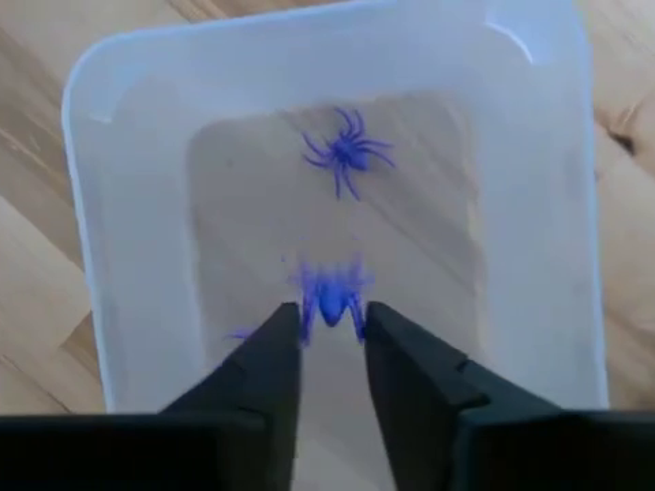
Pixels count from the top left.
pre-approach gripper alignment for the purple spider near x=350, y=150 (m; use signs: + is right and down): 0.009, -0.030
the purple spider near x=350, y=150 depth along approach from fingertips (m): 0.076
